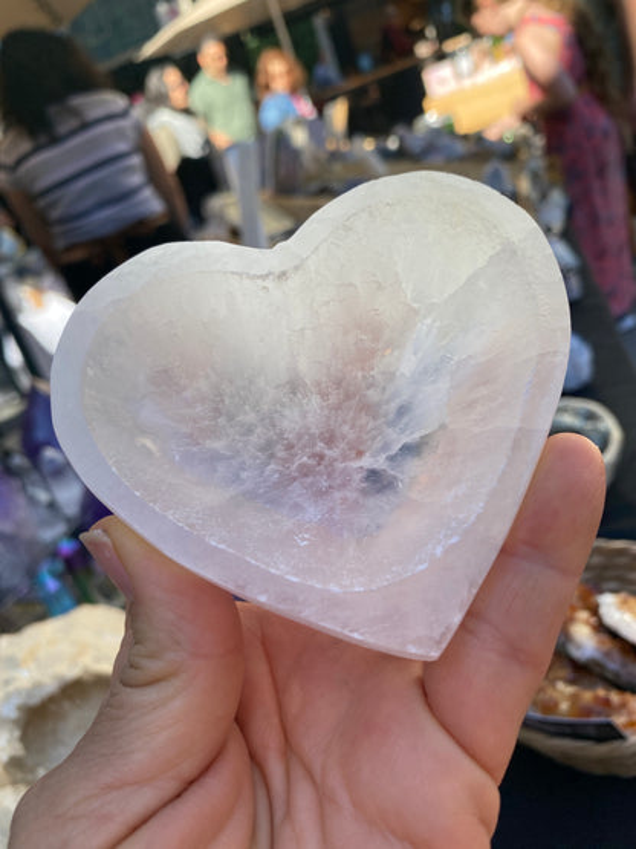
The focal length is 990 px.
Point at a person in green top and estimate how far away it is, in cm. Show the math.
Position in the image: (231, 132)
Endpoints: (207, 35), (260, 247)
Size in the image = √((260 − 207)² + (247 − 35)²) = 219 px
Real size ≈ 105.0 cm
Depth = focal length × real size / size in the image = 990 × 105.0 / 219 = 474.7 cm
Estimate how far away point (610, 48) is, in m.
3.245
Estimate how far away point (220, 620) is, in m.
1.130
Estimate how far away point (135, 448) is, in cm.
109.7
